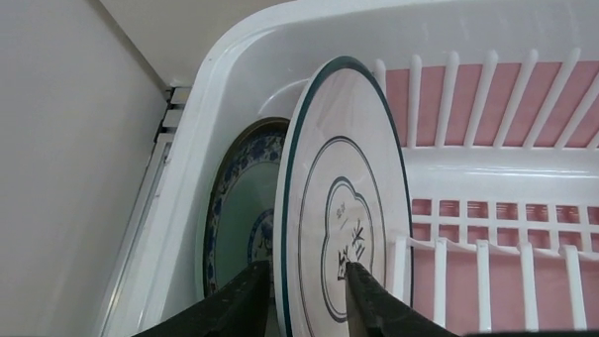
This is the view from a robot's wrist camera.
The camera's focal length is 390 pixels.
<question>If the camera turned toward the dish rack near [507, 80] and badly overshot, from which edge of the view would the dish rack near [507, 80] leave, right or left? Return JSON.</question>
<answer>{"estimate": "left"}</answer>
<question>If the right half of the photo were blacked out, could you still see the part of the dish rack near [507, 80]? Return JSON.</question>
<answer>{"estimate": "no"}</answer>
